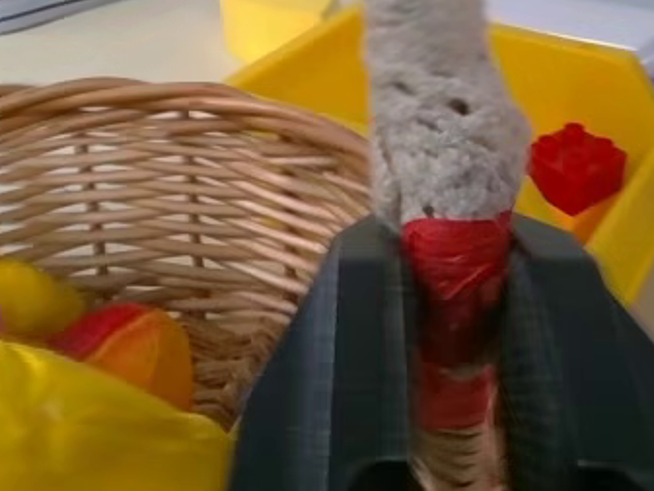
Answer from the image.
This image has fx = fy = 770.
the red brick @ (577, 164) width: 39 mm
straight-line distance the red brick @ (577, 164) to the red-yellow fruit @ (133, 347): 200 mm
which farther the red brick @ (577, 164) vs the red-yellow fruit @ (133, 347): the red brick
